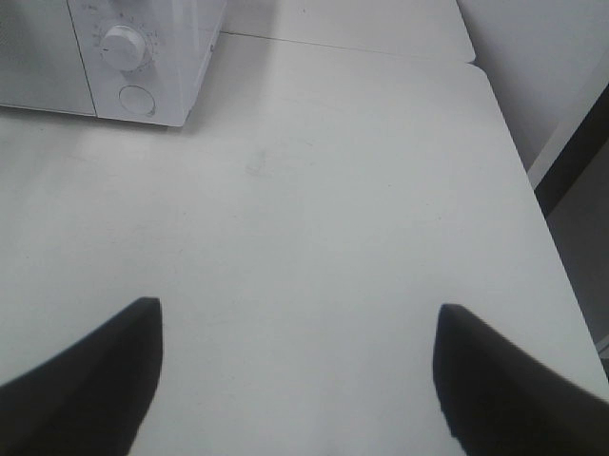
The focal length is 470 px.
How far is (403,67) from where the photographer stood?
0.659 m

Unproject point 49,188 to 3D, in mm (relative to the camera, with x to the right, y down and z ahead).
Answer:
(-242, -21, 456)

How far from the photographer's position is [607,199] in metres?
0.922

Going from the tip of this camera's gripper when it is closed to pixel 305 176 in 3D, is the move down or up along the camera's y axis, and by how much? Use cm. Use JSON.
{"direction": "up", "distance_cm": 6.8}

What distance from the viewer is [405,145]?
0.549 meters

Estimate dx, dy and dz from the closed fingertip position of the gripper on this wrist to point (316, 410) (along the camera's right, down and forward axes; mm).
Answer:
(8, 111, 220)

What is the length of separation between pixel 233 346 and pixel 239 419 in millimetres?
55

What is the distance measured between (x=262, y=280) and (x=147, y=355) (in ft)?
1.004

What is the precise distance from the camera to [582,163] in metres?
0.973

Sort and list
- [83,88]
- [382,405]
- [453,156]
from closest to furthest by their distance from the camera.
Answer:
[382,405], [83,88], [453,156]

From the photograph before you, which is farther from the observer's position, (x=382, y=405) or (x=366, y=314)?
(x=366, y=314)

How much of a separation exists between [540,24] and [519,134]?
0.461 feet

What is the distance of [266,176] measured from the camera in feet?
1.623

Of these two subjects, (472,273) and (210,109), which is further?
(210,109)

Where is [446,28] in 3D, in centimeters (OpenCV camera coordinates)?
(22.2, -28.6, 74.8)

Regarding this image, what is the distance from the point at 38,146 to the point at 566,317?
0.529 metres

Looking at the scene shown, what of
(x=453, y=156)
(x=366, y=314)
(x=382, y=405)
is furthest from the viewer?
(x=453, y=156)

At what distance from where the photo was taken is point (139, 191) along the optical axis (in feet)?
1.526

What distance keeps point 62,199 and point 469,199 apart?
0.403 m

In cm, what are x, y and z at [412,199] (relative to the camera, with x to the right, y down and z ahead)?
(11.2, -1.1, 49.2)

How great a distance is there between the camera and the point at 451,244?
0.457m

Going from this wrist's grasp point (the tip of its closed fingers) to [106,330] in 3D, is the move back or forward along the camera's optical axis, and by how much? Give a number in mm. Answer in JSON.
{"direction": "back", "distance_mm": 25}

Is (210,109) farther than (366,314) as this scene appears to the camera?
Yes

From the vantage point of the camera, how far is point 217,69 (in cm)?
61.4

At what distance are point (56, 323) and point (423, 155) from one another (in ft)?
1.305

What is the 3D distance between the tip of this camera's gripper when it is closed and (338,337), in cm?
27.0

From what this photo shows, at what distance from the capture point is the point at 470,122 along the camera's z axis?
1.940ft
